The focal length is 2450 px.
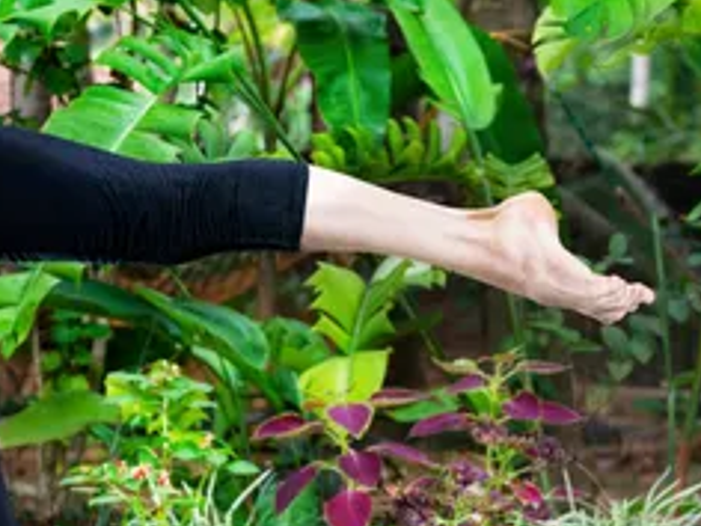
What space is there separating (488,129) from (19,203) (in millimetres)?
3209

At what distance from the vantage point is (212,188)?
153 inches

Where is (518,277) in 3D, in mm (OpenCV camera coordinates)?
(264, 24, 3874)

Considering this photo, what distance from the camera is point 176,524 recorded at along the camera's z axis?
5798 millimetres

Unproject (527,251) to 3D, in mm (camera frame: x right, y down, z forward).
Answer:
(277, -18, 3861)

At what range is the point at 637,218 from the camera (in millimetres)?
9611

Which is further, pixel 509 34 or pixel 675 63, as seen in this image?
pixel 675 63

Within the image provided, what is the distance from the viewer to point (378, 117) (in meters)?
6.77

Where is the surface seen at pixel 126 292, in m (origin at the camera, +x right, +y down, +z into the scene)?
(-0.58, 0.08, 6.36)

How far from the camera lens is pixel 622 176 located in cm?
840

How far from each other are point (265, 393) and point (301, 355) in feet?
0.80

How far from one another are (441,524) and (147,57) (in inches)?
59.4

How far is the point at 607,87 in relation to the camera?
24251 millimetres

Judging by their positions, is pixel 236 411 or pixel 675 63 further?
pixel 675 63

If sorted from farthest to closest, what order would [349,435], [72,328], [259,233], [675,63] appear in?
[675,63] > [72,328] > [349,435] > [259,233]

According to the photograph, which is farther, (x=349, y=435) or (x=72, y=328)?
(x=72, y=328)

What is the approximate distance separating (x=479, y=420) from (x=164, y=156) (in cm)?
100

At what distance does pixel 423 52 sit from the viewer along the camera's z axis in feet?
21.9

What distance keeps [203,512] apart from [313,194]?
7.01ft

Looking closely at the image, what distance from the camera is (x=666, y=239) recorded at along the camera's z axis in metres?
8.90

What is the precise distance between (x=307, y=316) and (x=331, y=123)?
412 cm

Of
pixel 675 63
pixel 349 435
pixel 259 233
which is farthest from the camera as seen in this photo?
pixel 675 63

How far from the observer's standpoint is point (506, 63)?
7148mm
